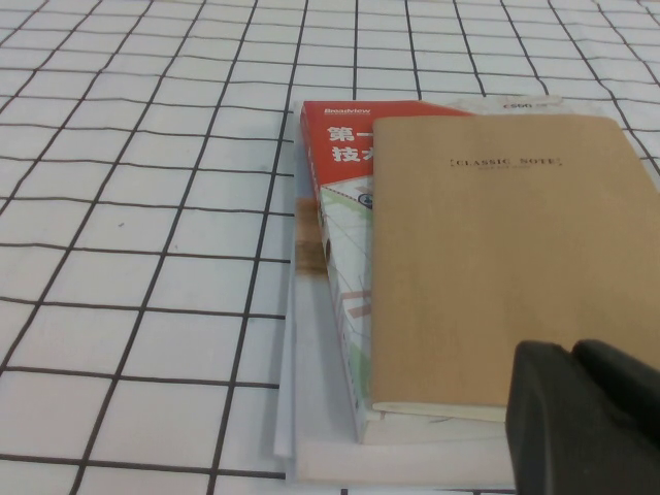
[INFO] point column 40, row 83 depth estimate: 46.0 cm
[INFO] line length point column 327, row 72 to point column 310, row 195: 17.9 cm
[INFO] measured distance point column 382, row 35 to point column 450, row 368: 39.6 cm
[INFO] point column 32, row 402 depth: 25.2 cm
